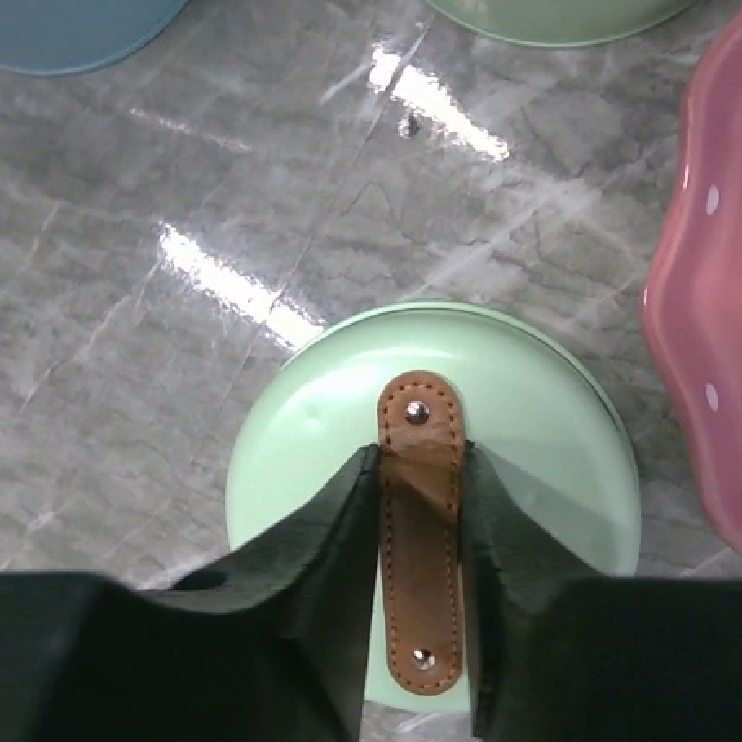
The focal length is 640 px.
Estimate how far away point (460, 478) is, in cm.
13.9
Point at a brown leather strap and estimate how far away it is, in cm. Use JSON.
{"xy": [421, 415], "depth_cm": 14.8}
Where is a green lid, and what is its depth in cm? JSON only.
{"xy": [545, 423], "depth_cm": 14.8}
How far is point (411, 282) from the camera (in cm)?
16.9
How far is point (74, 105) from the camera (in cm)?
17.1
